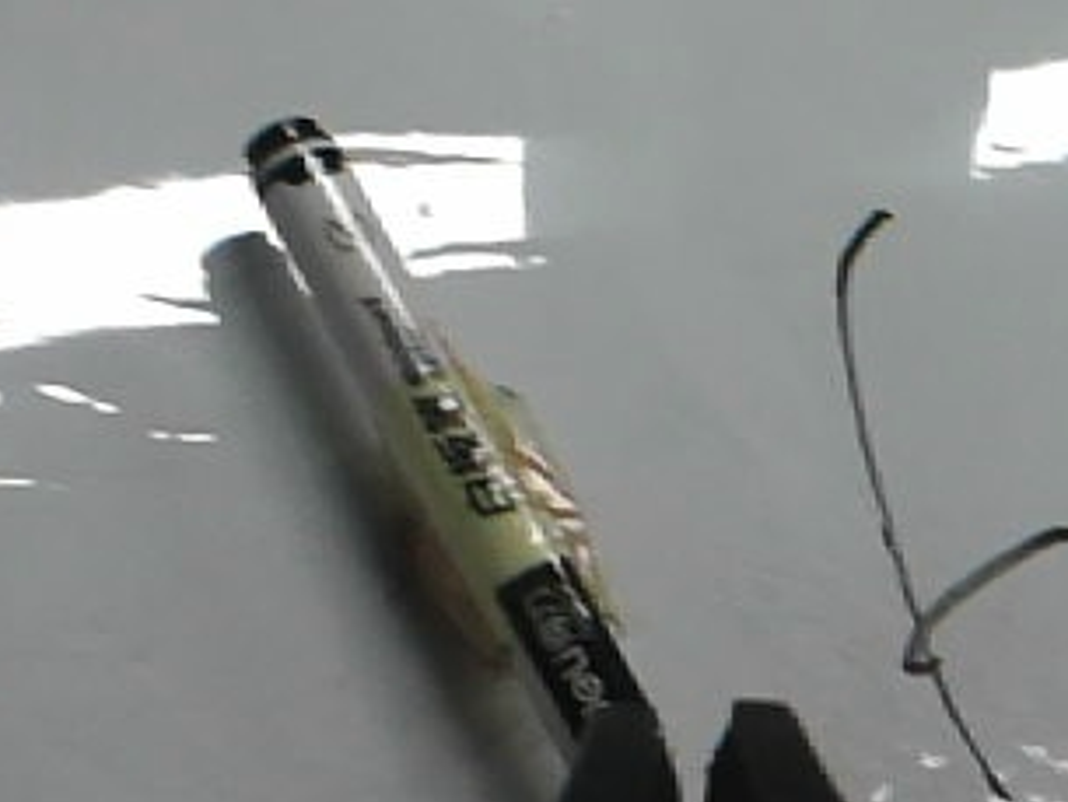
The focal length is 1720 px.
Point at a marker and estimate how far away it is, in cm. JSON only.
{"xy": [449, 453], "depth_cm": 25.3}
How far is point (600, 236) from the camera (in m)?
0.32
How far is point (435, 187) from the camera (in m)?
0.30
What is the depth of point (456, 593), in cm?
26.3
